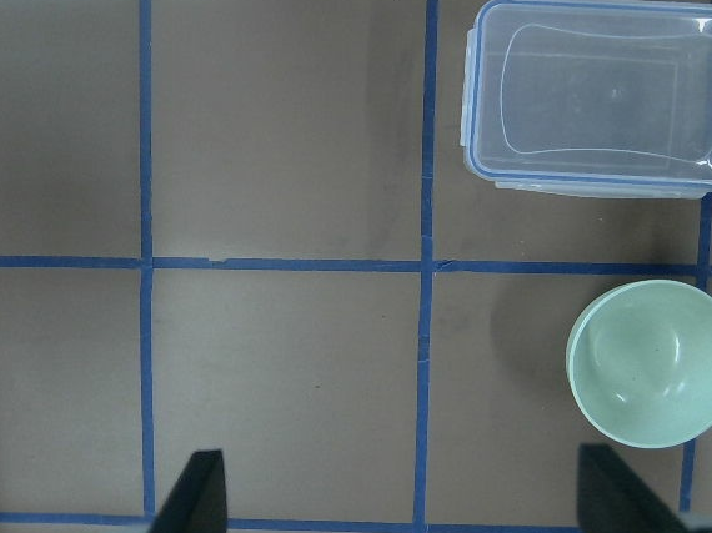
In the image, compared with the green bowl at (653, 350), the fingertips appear lower.
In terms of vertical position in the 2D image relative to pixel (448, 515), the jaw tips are further up.
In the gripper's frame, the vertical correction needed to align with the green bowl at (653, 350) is 66 millimeters down.
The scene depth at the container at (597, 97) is 426 millimeters.
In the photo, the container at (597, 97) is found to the right of the gripper.
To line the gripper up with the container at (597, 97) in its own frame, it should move 165 millimeters right and 140 millimeters up.
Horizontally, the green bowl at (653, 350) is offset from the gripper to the right.
